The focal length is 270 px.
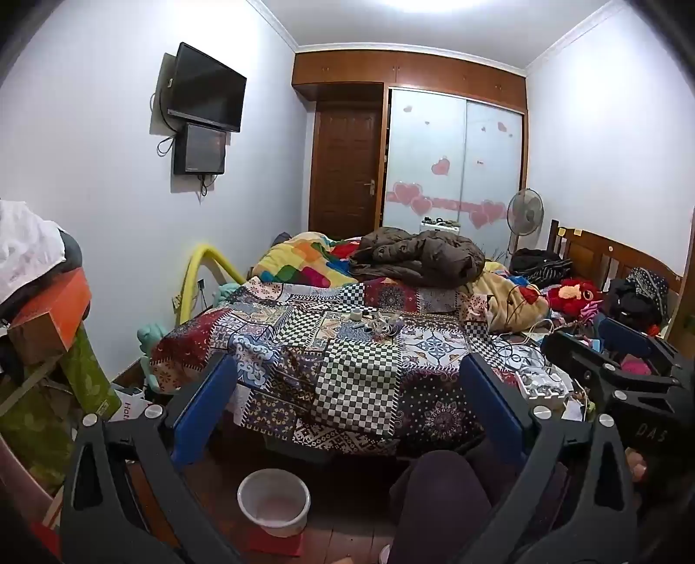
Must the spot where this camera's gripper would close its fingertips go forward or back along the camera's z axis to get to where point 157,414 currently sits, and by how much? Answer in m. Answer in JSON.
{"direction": "back", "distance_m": 0.052}

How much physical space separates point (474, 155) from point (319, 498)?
114.51 inches

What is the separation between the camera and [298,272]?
1166 millimetres

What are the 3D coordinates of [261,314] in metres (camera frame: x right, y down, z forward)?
(-0.269, 0.109, 0.798)

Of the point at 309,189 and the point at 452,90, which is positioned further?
the point at 309,189

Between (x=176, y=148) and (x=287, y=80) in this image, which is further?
(x=287, y=80)

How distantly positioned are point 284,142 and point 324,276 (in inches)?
78.36

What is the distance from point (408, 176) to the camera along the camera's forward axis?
97.15 inches

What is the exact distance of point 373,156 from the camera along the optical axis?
9.794ft

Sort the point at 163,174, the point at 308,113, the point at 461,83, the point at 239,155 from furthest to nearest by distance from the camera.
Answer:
1. the point at 308,113
2. the point at 461,83
3. the point at 239,155
4. the point at 163,174

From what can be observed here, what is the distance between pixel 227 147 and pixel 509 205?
225.9 cm

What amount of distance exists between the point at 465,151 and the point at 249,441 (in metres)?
2.867

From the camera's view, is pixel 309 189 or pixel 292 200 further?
pixel 309 189

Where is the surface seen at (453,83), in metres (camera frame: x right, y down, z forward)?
(1.080, -2.019, 2.027)

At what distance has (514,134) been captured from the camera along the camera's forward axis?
2120 mm

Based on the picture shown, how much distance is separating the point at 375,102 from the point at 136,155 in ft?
9.199

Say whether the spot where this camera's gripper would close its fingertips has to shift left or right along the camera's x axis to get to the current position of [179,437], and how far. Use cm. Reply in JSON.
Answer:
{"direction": "left", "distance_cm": 6.5}

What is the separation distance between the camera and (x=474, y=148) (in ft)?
7.423

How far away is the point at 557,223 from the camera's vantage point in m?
1.567

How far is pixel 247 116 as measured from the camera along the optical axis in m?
1.702

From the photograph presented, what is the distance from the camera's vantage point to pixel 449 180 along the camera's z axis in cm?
241.5

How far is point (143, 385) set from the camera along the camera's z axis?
906 mm

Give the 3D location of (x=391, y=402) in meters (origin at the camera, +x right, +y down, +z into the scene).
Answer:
(0.105, 0.295, 0.587)

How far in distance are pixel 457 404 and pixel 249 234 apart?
6.654 feet

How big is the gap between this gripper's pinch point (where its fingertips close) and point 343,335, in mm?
643

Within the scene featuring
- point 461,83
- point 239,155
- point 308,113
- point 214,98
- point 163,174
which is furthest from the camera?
point 308,113

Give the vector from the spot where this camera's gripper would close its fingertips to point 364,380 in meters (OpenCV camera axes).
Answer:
(0.040, 0.212, 0.488)
